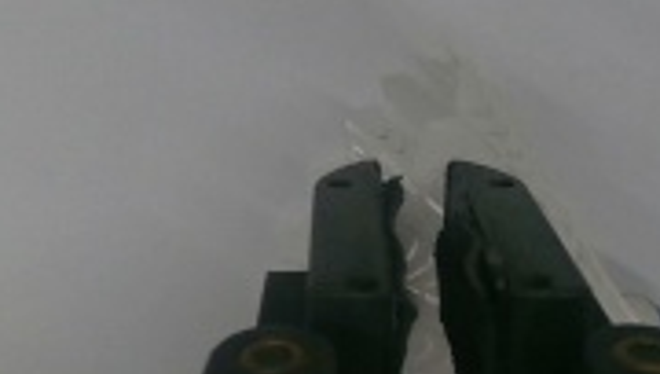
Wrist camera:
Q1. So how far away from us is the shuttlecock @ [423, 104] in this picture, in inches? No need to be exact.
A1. 6 inches

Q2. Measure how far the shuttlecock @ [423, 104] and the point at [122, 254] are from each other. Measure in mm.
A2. 64 millimeters

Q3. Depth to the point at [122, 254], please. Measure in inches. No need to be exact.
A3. 6 inches

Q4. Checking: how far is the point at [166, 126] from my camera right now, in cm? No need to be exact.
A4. 15 centimeters

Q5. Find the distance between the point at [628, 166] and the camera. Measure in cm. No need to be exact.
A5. 16 centimeters

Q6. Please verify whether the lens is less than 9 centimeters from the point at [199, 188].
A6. no

